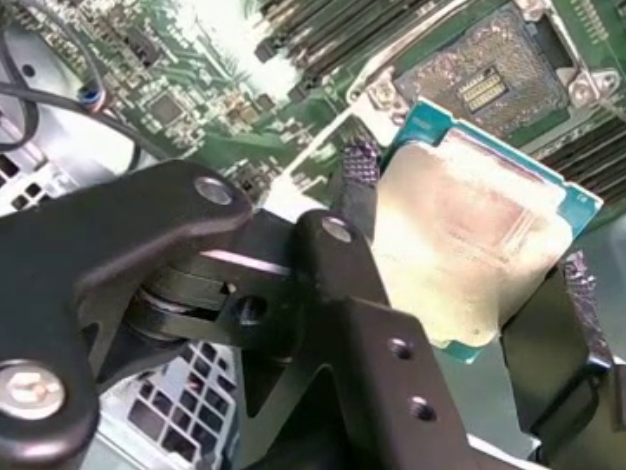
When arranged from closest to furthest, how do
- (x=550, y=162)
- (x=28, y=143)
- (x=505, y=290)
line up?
(x=505, y=290) → (x=550, y=162) → (x=28, y=143)

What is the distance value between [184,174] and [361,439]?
5.2 centimetres

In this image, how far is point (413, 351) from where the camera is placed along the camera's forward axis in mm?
87

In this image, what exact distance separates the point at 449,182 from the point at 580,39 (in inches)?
7.04

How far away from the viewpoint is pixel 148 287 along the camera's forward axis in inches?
4.03

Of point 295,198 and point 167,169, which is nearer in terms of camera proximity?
point 167,169

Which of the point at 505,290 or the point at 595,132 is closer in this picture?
the point at 505,290

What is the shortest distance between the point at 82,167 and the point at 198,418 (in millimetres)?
140

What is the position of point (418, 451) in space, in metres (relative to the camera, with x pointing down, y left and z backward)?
(0.023, -0.011, -0.070)

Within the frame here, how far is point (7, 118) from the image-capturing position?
357mm

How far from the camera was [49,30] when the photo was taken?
0.31m

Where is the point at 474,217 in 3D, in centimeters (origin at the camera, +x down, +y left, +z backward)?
(-0.4, -3.3, -14.0)

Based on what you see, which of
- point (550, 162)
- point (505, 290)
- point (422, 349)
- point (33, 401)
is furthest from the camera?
point (550, 162)

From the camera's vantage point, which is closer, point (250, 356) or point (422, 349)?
point (422, 349)

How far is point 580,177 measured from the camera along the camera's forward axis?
12.11 inches

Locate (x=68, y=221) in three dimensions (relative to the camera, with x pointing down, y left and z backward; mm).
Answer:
(-1, 29, -88)

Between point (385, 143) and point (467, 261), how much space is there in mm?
162

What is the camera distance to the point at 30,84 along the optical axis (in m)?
0.34

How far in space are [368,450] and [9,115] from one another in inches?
12.96

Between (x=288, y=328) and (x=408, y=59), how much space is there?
20.9 centimetres

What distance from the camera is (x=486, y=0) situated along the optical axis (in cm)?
27.7

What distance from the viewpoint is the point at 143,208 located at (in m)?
0.10

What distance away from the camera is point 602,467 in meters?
0.10
